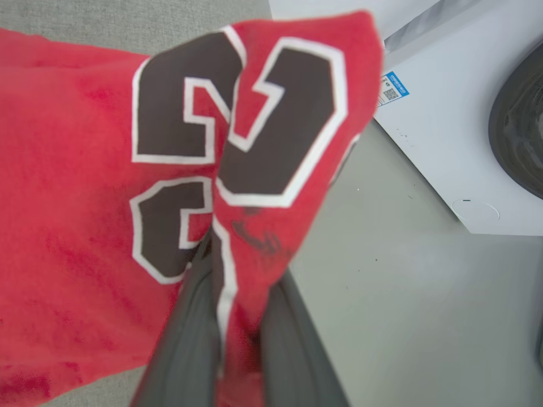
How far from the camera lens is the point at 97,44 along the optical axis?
0.151 metres

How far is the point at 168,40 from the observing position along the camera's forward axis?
179 mm

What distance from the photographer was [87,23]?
15.0cm

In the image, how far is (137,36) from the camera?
16.6 cm

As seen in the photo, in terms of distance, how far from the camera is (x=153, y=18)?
6.86 inches

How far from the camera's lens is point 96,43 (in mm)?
151
